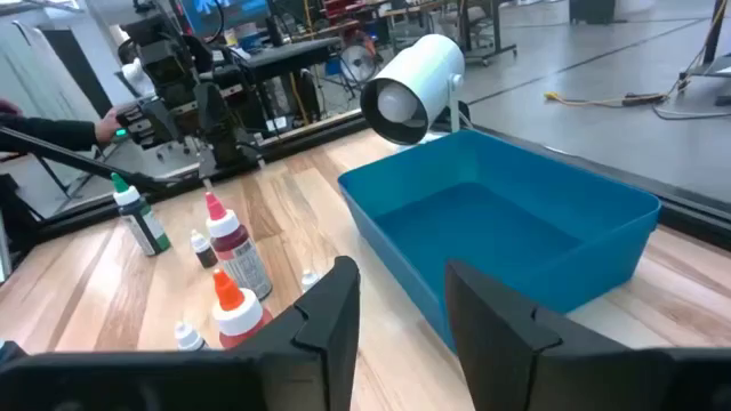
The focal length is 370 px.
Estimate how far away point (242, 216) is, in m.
0.558
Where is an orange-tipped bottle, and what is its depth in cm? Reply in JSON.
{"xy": [242, 315], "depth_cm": 22.4}
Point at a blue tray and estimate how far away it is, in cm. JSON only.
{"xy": [465, 199], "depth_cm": 46.2}
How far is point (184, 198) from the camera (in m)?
0.680
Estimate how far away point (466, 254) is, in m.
0.373
